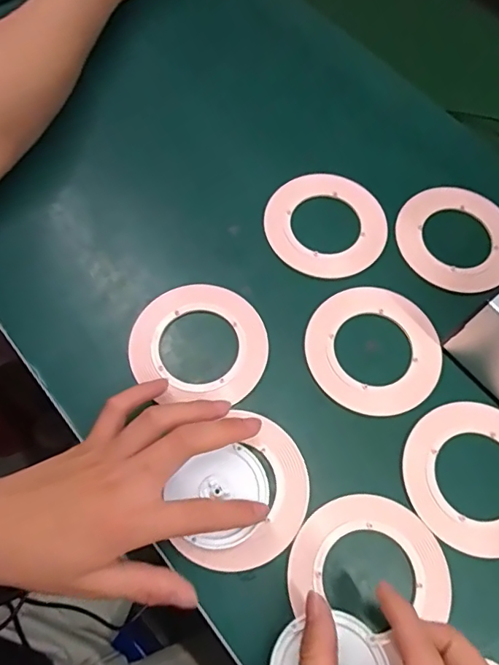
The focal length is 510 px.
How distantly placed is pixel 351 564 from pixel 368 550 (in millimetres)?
14

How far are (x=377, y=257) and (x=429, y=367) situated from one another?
101 mm

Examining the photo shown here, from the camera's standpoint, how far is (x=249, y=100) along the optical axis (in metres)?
0.528

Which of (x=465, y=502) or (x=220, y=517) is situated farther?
(x=465, y=502)

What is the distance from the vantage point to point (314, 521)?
33.7 centimetres

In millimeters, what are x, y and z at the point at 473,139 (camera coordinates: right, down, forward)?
(219, -189, 494)

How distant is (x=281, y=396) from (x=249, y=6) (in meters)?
0.405

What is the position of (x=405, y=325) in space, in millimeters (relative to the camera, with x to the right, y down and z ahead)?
(122, -5, 395)

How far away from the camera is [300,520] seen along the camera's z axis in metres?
0.337

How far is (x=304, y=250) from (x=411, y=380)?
5.36 inches

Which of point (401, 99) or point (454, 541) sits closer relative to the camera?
point (454, 541)

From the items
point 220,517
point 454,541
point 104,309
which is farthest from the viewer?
point 104,309

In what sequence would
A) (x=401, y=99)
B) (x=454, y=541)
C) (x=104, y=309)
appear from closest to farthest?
1. (x=454, y=541)
2. (x=104, y=309)
3. (x=401, y=99)

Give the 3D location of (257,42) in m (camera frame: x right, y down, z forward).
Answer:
(0.008, -0.298, 0.520)

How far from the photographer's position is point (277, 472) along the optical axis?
349mm

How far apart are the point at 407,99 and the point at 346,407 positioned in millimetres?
337

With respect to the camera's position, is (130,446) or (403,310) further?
(403,310)

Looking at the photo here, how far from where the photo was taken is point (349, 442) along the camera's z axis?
35.9 cm

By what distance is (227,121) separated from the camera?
52.7cm

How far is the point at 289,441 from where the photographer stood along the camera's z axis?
0.356m

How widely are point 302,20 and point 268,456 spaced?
44.3 cm

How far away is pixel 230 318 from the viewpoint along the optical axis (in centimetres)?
39.3

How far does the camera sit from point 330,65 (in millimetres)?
523
